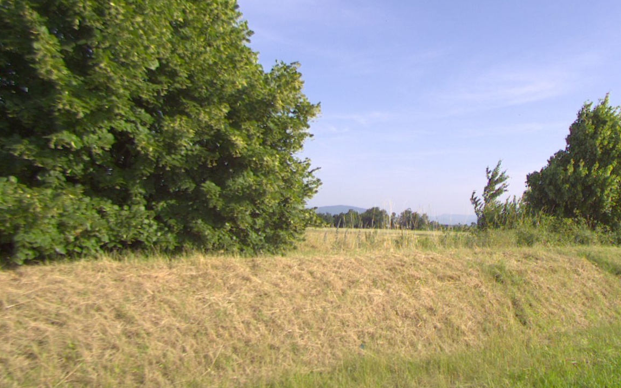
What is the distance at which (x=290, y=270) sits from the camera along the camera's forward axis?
19.3ft

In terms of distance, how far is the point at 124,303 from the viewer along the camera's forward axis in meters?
4.32

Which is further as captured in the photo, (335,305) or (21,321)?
(335,305)

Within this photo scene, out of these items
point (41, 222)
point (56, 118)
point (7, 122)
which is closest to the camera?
point (41, 222)

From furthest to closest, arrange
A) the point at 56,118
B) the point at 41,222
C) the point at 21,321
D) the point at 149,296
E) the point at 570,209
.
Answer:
1. the point at 570,209
2. the point at 56,118
3. the point at 41,222
4. the point at 149,296
5. the point at 21,321

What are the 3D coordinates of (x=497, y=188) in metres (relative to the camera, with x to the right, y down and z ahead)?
(16.86, -0.49, 47.52)

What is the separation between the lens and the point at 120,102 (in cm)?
523

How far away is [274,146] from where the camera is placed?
689 centimetres

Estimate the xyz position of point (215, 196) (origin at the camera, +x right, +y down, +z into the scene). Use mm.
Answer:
(-978, 39, 5741)

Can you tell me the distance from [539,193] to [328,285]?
13.6m

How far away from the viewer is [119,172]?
5743mm

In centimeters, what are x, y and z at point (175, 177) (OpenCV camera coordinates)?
(-144, -16, 598)

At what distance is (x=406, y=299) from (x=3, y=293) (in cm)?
381

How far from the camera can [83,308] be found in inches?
164

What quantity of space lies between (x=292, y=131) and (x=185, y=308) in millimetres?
2716

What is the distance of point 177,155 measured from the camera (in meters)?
5.78

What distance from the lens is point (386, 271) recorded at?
6354mm

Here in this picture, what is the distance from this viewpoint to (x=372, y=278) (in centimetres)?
612

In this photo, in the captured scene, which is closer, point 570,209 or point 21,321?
point 21,321

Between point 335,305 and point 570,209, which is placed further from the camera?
point 570,209

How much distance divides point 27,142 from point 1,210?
1014mm

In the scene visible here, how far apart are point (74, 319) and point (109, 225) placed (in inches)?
68.2

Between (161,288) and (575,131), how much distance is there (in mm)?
16402
